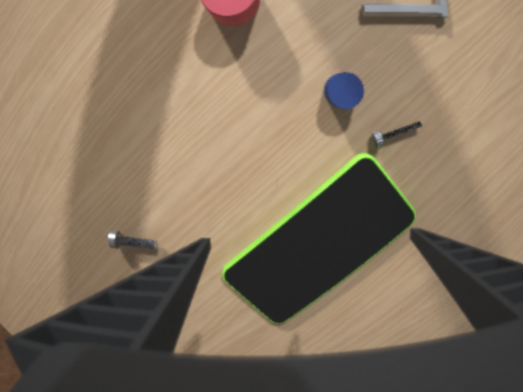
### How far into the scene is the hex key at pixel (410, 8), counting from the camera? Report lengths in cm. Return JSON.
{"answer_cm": 20.4}

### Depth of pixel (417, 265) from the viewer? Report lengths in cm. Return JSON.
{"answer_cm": 27.6}

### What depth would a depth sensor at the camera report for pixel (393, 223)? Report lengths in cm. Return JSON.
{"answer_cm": 25.5}

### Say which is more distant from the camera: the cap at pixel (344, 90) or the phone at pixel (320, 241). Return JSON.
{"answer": "phone"}

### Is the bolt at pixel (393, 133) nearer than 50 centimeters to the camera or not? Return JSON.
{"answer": true}

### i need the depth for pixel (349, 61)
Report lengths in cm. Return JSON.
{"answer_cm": 22.8}

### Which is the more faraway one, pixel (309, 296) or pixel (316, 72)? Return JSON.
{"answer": "pixel (309, 296)"}

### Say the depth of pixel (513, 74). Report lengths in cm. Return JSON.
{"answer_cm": 22.0}

